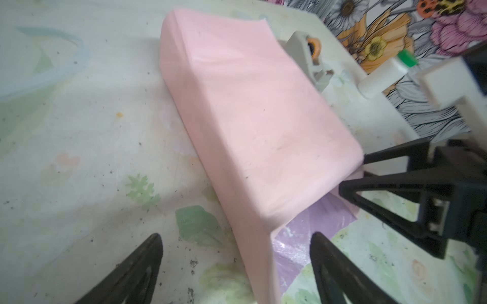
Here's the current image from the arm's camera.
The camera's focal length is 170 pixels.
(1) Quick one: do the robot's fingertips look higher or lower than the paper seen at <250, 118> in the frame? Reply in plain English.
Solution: In the frame, the robot's fingertips appear lower than the paper seen at <250, 118>.
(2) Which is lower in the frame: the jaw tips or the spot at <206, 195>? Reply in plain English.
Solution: In the frame, the jaw tips appear lower than the spot at <206, 195>.
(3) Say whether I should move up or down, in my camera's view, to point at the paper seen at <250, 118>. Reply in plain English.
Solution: Up from the camera's view.
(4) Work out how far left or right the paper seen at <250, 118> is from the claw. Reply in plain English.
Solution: Maybe 13 millimeters right.
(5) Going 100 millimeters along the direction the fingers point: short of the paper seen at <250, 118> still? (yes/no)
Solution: no
